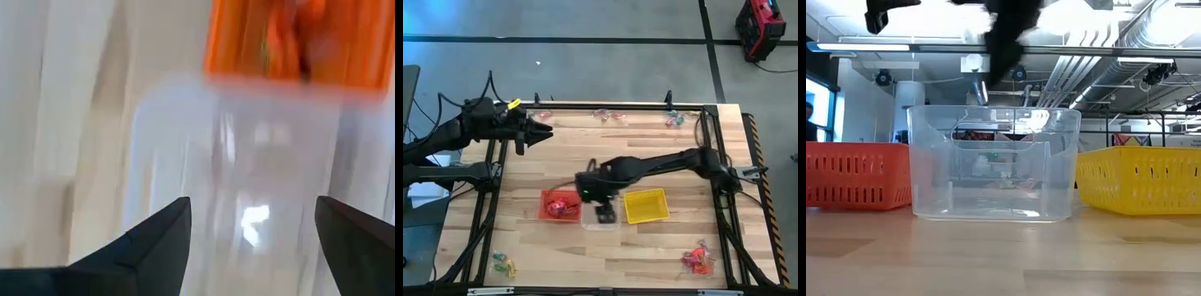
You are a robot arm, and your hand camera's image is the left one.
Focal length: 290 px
The side offset from the fingertips to the orange bucket @ (306, 40) works out to 4.1 centimeters to the right.
The approach-axis offset between the TCP and the orange bucket @ (306, 40) is 12.4 centimeters.
